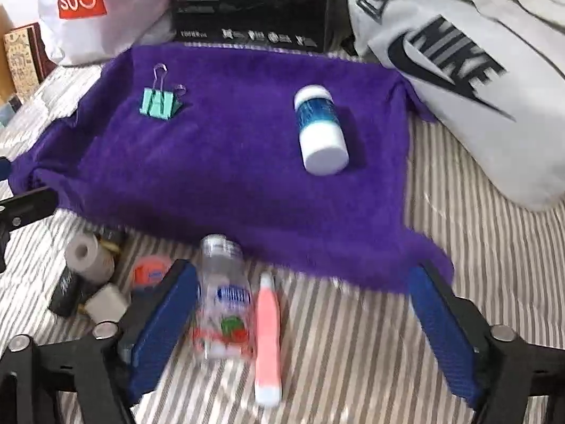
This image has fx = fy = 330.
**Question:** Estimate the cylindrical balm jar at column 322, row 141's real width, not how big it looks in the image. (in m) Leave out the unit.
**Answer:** 0.033

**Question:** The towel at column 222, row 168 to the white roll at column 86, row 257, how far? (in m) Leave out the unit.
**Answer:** 0.136

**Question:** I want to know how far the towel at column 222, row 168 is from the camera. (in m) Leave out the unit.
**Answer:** 0.274

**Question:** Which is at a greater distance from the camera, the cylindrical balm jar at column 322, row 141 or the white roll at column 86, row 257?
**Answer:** cylindrical balm jar

